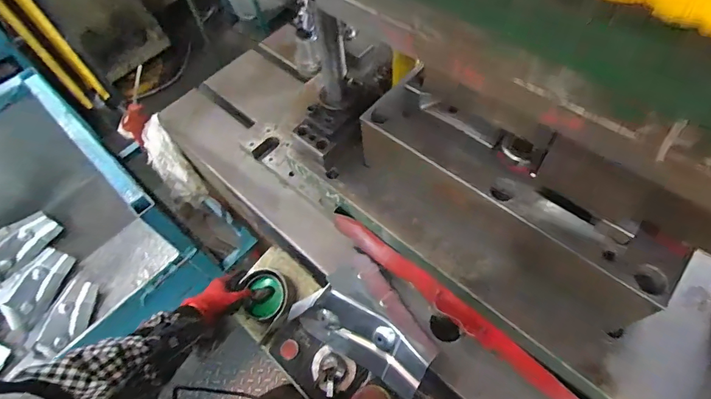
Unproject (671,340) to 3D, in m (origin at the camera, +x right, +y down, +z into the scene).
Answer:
(0.356, 0.158, 0.449)

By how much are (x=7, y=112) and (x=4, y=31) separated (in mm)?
1170

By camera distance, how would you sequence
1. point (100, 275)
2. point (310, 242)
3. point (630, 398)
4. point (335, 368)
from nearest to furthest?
point (630, 398)
point (335, 368)
point (310, 242)
point (100, 275)

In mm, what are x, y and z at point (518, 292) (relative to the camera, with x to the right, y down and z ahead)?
(204, 116, 497)

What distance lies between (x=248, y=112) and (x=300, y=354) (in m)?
0.47

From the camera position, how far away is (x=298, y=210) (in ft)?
2.37

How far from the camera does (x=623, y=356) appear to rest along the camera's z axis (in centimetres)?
44.7

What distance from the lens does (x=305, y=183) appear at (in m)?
0.71

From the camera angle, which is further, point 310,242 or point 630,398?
point 310,242

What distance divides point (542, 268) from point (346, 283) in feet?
0.86

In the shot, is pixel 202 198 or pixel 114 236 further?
pixel 114 236

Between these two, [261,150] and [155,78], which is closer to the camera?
[261,150]

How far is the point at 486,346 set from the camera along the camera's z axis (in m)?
0.57

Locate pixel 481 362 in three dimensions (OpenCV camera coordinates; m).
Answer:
(0.180, 0.231, 0.570)

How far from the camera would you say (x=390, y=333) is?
0.56m

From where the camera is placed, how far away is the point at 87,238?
1.25 m

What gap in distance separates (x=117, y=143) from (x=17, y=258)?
0.43 metres

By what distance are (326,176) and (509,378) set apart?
386 millimetres

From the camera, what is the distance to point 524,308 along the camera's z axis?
492mm

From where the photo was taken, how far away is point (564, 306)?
0.48 m

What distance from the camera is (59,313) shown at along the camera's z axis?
104.1cm

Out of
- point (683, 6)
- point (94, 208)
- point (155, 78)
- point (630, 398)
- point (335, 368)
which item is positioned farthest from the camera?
point (155, 78)

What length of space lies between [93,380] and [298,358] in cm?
31.0
